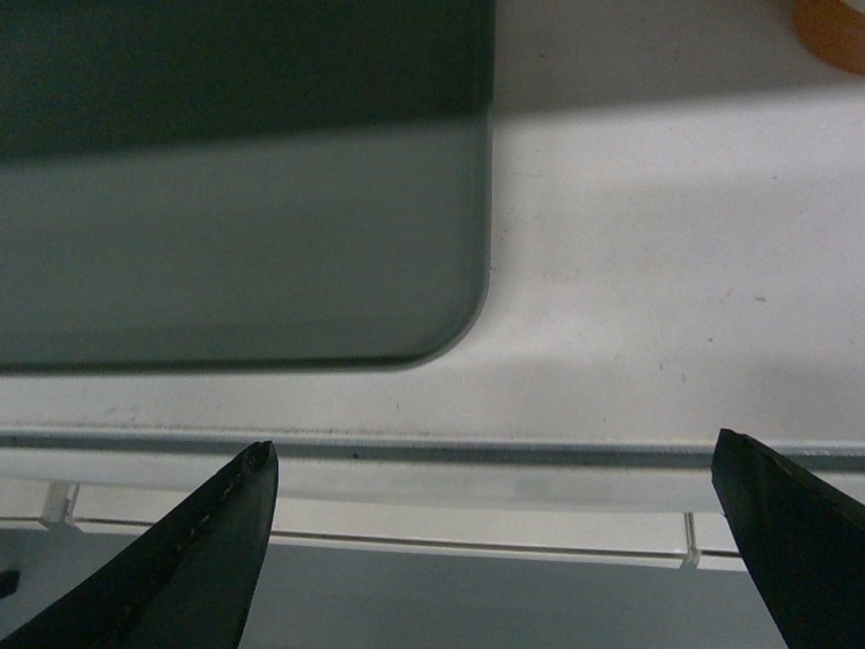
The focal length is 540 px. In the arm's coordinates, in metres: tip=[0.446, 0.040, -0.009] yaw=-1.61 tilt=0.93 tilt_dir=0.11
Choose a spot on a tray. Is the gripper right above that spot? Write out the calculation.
Tray: at (229, 188)
Spot straight below the gripper: (520, 496)
Offset right in the picture ≈ -0.117 m
Offset up in the picture ≈ 0.126 m
Picture right, in the arm's axes = (cos(yaw), sin(yaw)) = (cos(-1.61), sin(-1.61)) = (-0.039, -0.999)
Picture up, in the arm's axes = (-sin(yaw), cos(yaw)) = (0.999, -0.039)
Move = offset right × picture right + offset up × picture up = -0.117 × (-0.039, -0.999) + 0.126 × (0.999, -0.039) = (0.130, 0.112) m
Target = tip + move = (0.446, 0.040) + (0.130, 0.112) = (0.576, 0.152) m
Length of the move = √(0.130² + 0.112²) = 0.172 m
Lined up (within 0.02 m)? 0.172 ≥ 0.02, so no
